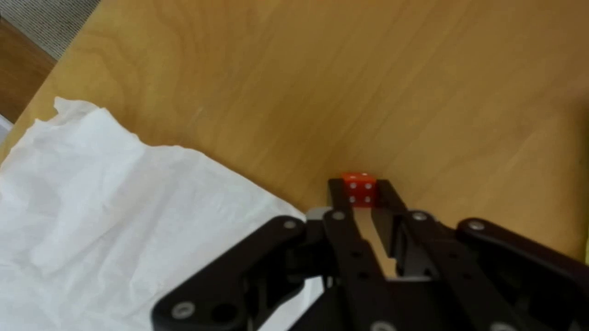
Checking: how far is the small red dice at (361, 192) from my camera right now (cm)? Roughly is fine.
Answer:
about 17 cm
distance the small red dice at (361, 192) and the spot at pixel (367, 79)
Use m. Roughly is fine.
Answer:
about 0.06 m
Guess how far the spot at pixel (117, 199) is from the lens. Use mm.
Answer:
about 171 mm
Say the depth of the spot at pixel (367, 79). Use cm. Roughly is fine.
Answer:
about 17 cm
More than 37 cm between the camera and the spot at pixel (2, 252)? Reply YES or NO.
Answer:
NO
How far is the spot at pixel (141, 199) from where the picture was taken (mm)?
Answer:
about 172 mm
